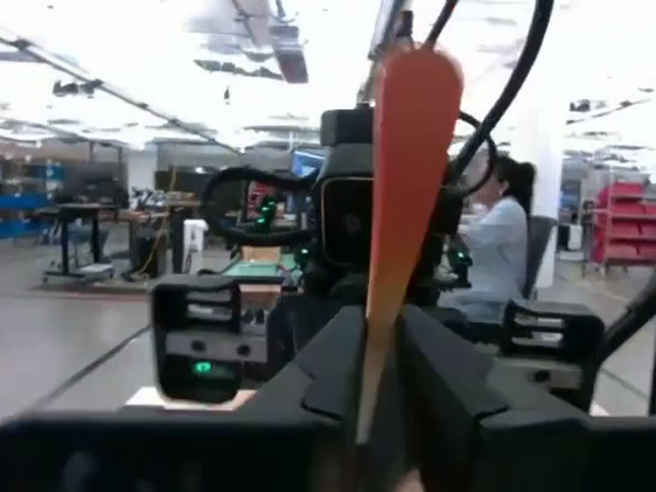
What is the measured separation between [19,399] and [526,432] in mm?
3274

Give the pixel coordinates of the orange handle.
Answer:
(372, 358)

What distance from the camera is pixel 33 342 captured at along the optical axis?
139.39 inches

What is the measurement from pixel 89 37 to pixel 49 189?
1.72 m

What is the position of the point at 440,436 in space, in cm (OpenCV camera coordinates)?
(1.9, 3.3, 7.4)

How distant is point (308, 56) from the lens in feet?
16.33

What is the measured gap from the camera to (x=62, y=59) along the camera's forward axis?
198.36 inches

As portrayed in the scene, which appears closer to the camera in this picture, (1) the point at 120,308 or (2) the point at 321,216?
(2) the point at 321,216

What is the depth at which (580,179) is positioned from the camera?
16.920 feet

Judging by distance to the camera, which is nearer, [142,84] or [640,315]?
[640,315]

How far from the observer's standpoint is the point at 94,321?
162.88 inches

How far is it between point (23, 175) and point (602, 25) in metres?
6.26

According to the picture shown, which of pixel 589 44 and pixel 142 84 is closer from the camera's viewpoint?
pixel 589 44

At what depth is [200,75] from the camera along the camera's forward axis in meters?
5.30

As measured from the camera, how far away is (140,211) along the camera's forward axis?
5257mm

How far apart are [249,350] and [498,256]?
197.3 centimetres

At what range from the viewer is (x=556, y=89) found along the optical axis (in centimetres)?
472.1

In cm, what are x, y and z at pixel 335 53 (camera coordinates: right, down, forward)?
(8.8, -214.5, 494.4)
